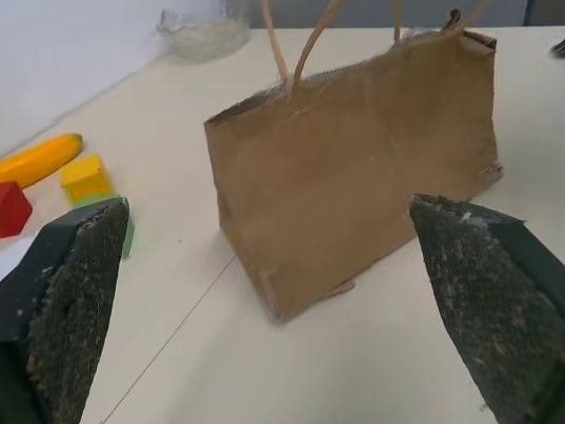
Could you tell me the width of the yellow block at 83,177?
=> 44 mm
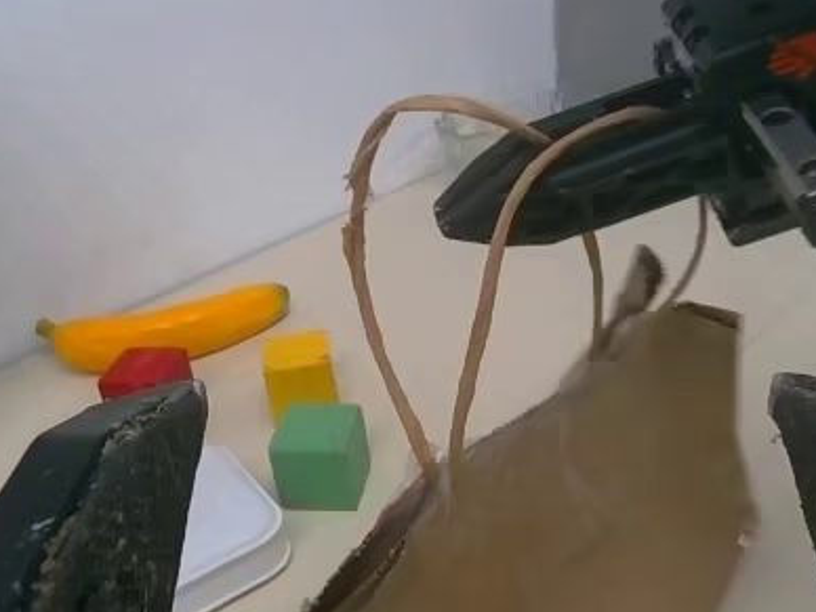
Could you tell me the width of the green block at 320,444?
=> 53 mm
